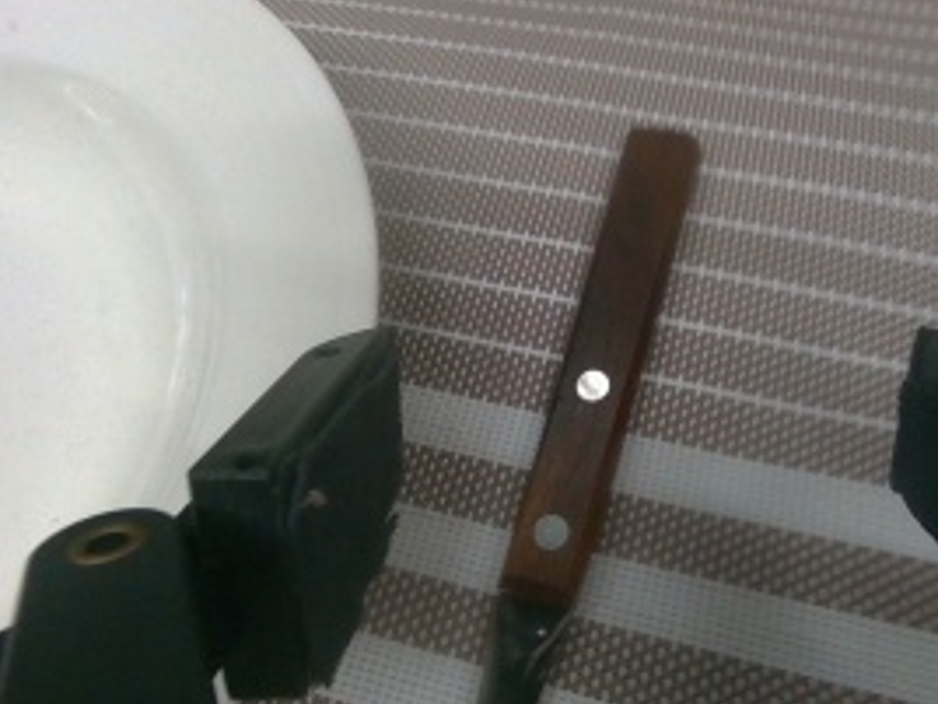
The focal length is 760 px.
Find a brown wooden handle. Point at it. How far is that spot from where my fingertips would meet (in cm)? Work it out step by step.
Where the fingertips would meet: pixel (633, 383), depth: about 11.2 cm
Brown wooden handle: pixel (565, 495), depth: about 13.0 cm
Ahead = object depth - fingertip depth = 13.0 - 11.2 = 1.8 cm
Right of the fingertips: about -1.0 cm
Down from the fingertips: about 2.0 cm
Straight-line distance = sqrt(ahead^2 + right^2 + down^2) = sqrt(1.8^2 + (-1.0)^2 + 2.0^2) = 2.9 cm
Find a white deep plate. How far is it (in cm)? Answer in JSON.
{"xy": [103, 211], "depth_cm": 15.6}
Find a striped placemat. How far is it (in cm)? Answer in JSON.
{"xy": [782, 639], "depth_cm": 12.5}
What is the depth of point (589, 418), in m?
0.136
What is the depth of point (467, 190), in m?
0.170
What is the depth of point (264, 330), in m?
0.124
